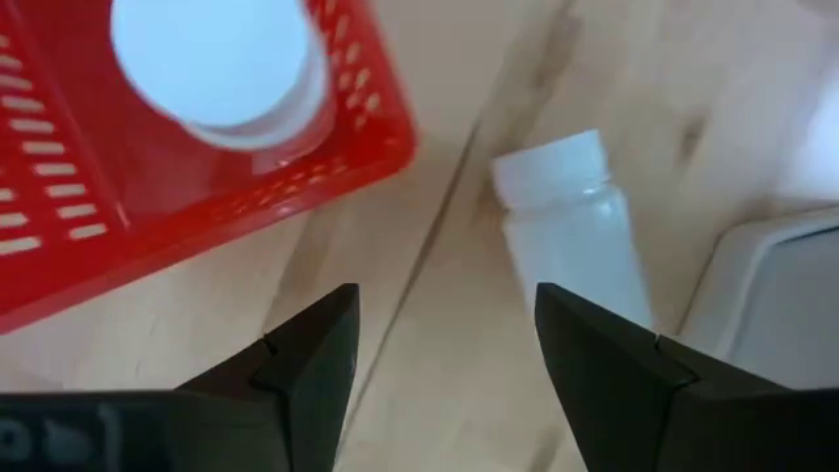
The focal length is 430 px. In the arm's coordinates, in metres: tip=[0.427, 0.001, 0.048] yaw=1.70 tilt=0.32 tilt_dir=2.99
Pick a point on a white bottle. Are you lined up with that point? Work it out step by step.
White bottle: at (566, 224)
Spot straight below the gripper: (431, 274)
Error right in the image: about 0.037 m
Error up in the image: about 0.020 m
Image right, in the arm's axes = (cos(yaw), sin(yaw)) = (cos(1.70), sin(1.70)) = (-0.129, 0.992)
Image up, in the arm's axes = (-sin(yaw), cos(yaw)) = (-0.992, -0.129)
Move = error right * image right + error up * image up = 0.037 * (-0.129, 0.992) + 0.020 * (-0.992, -0.129) = (-0.025, 0.034) m
New position = tip + move = (0.427, 0.001) + (-0.025, 0.034) = (0.402, 0.035) m
Distance to move = sqrt((-0.025)^2 + 0.034^2) = 0.042 m
Lined up (within 0.02 m)? 0.042 >= 0.02, so no
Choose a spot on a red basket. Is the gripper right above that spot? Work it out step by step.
Red basket: at (126, 197)
Spot straight below the gripper: (431, 274)
Error right in the image: about -0.107 m
Error up in the image: about 0.029 m
Image right, in the arm's axes = (cos(yaw), sin(yaw)) = (cos(1.70), sin(1.70)) = (-0.129, 0.992)
Image up, in the arm's axes = (-sin(yaw), cos(yaw)) = (-0.992, -0.129)
Move = error right * image right + error up * image up = -0.107 * (-0.129, 0.992) + 0.029 * (-0.992, -0.129) = (-0.015, -0.110) m
New position = tip + move = (0.427, 0.001) + (-0.015, -0.110) = (0.412, -0.109) m
Distance to move = sqrt((-0.015)^2 + (-0.110)^2) = 0.111 m
Lined up (within 0.02 m)? 0.111 >= 0.02, so no
